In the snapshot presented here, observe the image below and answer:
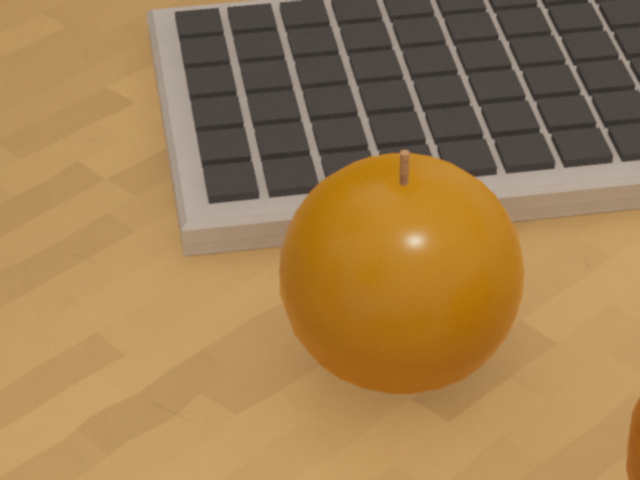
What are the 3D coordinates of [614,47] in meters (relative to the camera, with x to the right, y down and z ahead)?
(0.102, -0.067, 0.609)

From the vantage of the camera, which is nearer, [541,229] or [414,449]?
[414,449]

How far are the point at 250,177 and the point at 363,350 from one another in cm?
10.4

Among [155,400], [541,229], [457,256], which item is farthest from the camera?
[541,229]

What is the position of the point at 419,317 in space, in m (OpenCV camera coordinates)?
(0.026, 0.020, 0.459)

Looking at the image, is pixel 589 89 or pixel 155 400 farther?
pixel 589 89

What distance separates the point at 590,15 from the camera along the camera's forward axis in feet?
2.053

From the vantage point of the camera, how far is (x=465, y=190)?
0.474m

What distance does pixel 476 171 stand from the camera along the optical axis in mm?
555

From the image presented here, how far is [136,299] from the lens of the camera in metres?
0.532

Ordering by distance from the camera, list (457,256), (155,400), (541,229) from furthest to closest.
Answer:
1. (541,229)
2. (155,400)
3. (457,256)

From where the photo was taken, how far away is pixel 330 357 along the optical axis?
18.71 inches

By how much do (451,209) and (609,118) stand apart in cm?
12.9

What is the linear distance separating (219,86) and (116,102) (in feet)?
0.145

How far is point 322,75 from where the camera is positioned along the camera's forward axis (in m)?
0.596

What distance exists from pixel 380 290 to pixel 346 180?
36mm

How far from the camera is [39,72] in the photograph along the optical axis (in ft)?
2.066

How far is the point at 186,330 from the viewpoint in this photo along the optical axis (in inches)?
20.50

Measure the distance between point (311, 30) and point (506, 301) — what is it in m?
0.180

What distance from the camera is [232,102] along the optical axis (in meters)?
0.584

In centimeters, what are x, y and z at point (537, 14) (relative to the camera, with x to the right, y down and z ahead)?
(7.8, -8.1, 62.6)

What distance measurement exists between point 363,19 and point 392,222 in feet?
0.588

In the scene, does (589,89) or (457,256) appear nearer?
(457,256)
